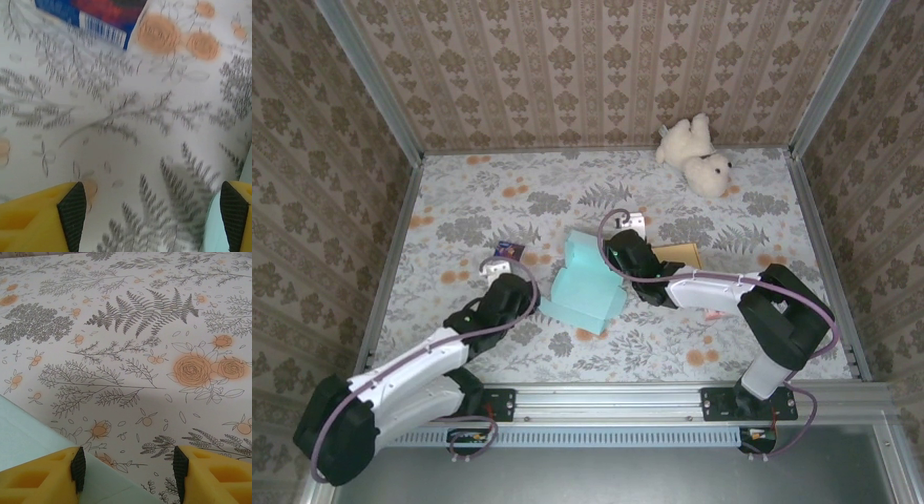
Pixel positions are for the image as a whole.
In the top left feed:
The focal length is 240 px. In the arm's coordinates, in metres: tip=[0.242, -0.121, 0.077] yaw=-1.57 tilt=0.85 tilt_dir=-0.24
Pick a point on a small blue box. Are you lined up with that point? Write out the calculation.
Small blue box: at (94, 2)
Where the gripper would land if lowered straight down: (127, 194)
Gap right in the image ~ -0.030 m
Gap up in the image ~ 0.121 m
Image right, in the arm's axes = (cos(yaw), sin(yaw)) = (cos(-1.57), sin(-1.57)) = (0.001, -1.000)
Image up, in the arm's axes = (-sin(yaw), cos(yaw)) = (1.000, 0.001)
Move = gap right * image right + gap up * image up = -0.030 * (0.001, -1.000) + 0.121 * (1.000, 0.001) = (0.121, 0.030) m
New position = tip + move = (0.242, -0.121) + (0.121, 0.030) = (0.363, -0.091) m
Length of the move = sqrt(0.121**2 + 0.030**2) = 0.125 m
Lined up (within 0.02 m)? 0.125 >= 0.02, so no
